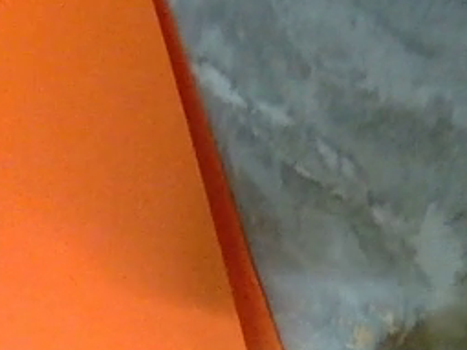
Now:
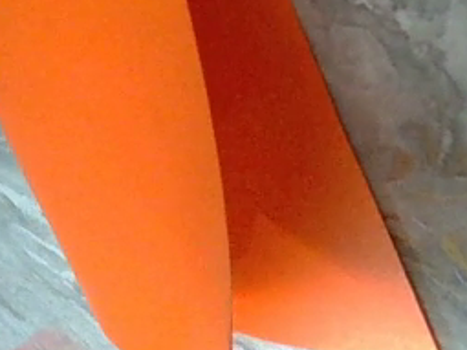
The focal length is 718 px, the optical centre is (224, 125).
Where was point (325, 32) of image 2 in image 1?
[295, 211]
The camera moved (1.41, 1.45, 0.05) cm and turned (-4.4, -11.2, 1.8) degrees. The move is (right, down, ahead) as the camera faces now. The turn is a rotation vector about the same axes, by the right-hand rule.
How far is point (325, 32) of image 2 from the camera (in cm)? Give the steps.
Match in image 1: (295, 211)
Lens distortion: small
Corrected for the turn = (295, 211) rotated by (4.4, 11.2, -1.8) degrees = (442, 153)
Disparity in y = 153 - 32 = 121 px
Pixels from centre = 153 - 125 = 28 px
Depth = (focal length * move down - pixels from centre * move ahead) / disparity = (718 * 1.45 - 28 * 0.05) / 121 = (1041.1 - 1.4) / 121 = 1039.7 / 121 = 8.6 cm
